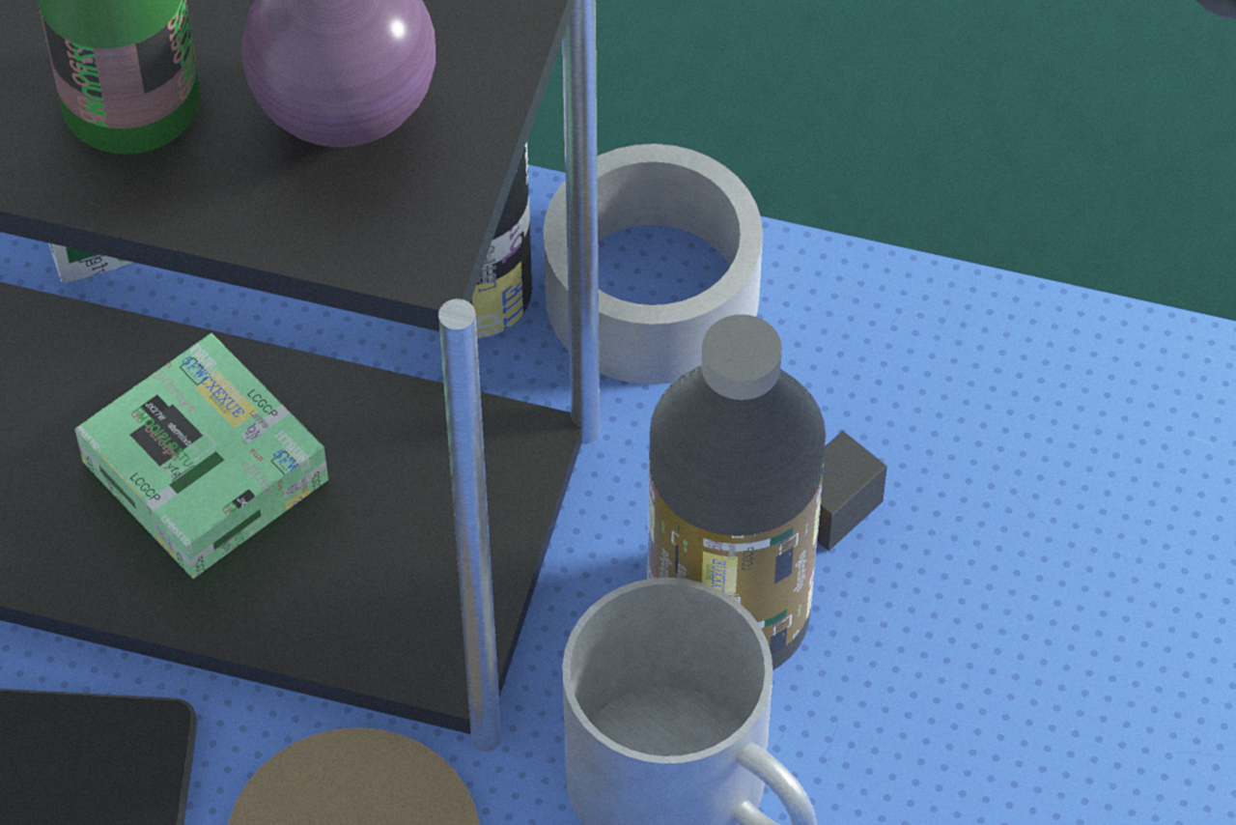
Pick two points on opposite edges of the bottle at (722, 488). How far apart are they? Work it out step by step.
Real size ≈ 6.7 cm
Edge pixels: (649, 482), (820, 497)
Apparent size = sqrt((820 - 649)^2 + (497 - 482)^2) = 172 px
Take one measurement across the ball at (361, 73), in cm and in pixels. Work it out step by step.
Real size ≈ 6.3 cm
Edge pixels: (245, 73), (432, 73)
Apparent size = 432 - 245 = 187 px
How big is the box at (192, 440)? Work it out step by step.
Real size ≈ 8.1 cm
Edge pixels: (147, 378), (258, 530)
Apparent size = sqrt((258 - 147)^2 + (530 - 378)^2) = 188 px
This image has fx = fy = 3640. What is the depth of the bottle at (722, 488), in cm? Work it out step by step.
Distance = focal length * real size / apparent size = 3640 * 6.7 / 172 = 141.8 cm
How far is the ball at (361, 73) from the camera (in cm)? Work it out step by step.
Distance = focal length * real size / apparent size = 3640 * 6.3 / 187 = 122.6 cm
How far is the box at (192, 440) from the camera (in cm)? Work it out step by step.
Distance = focal length * real size / apparent size = 3640 * 8.1 / 188 = 156.8 cm
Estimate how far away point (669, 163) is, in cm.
160.0
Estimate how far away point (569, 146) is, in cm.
139.8
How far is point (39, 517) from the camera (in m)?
1.544
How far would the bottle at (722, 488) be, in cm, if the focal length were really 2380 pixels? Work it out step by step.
Distance = focal length * real size / apparent size = 2380 * 6.7 / 172 = 92.7 cm
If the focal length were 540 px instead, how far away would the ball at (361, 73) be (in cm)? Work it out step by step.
Distance = focal length * real size / apparent size = 540 * 6.3 / 187 = 18.2 cm
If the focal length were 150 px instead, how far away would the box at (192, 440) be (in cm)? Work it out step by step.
Distance = focal length * real size / apparent size = 150 * 8.1 / 188 = 6.5 cm
